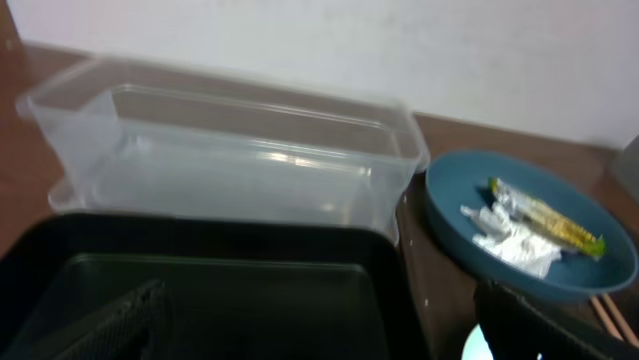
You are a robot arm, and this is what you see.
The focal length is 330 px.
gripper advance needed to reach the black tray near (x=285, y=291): 12.4 centimeters
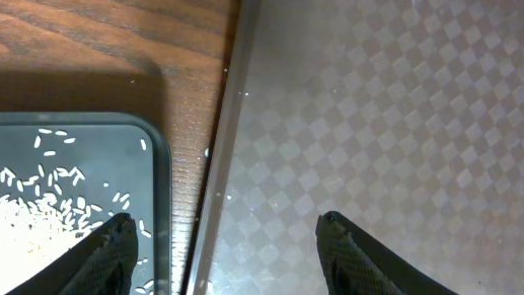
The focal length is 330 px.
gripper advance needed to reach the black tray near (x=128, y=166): 9.4 centimeters
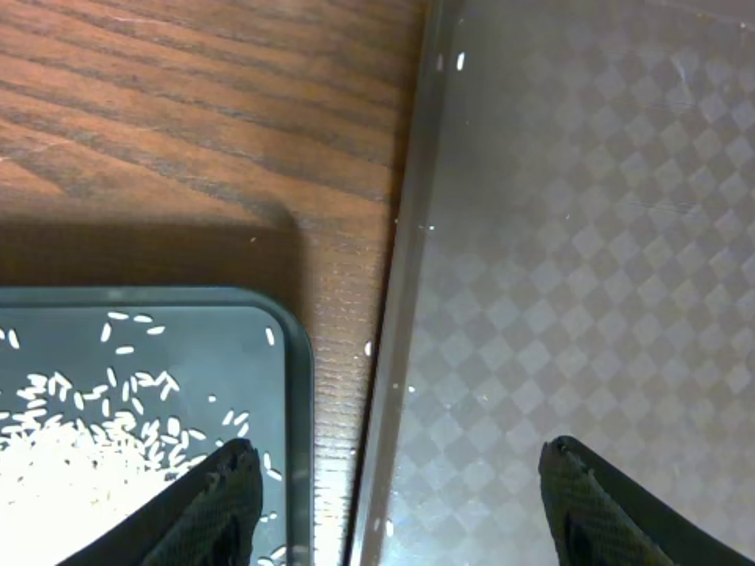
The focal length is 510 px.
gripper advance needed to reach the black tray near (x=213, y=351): 9.5 centimeters
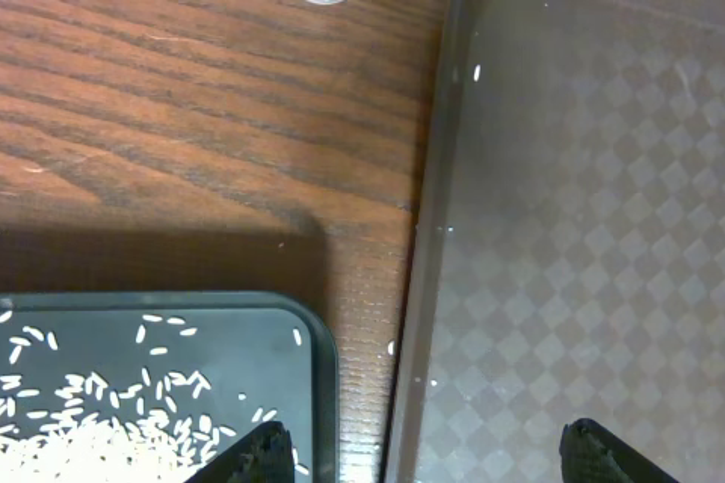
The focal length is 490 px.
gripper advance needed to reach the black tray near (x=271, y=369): 9.2 centimeters
